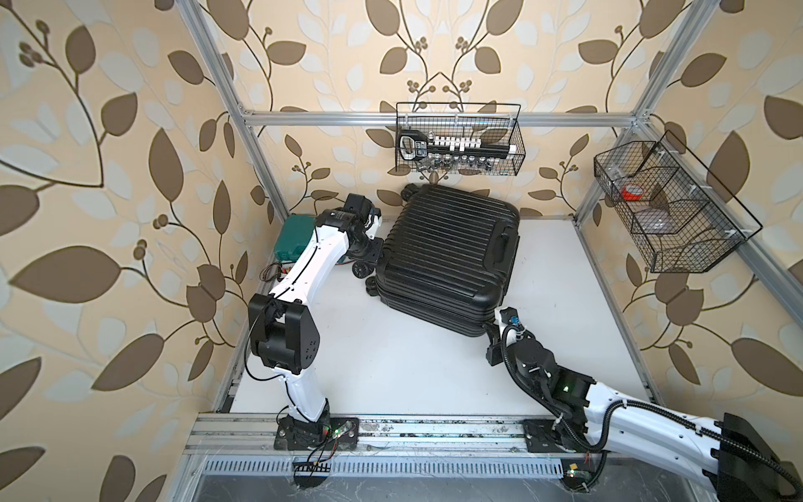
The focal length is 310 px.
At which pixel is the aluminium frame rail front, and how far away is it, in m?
(255, 434), 0.771 m
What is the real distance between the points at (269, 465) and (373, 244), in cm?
57.3
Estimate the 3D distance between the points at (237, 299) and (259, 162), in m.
0.461
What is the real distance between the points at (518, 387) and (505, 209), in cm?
54.5
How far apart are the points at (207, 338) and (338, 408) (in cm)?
39.7
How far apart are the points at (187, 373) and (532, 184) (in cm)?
119.9
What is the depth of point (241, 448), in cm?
74.7
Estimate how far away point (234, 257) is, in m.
0.972
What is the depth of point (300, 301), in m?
0.488
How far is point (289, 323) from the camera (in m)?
0.473
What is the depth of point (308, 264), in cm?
53.8
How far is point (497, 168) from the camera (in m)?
0.894
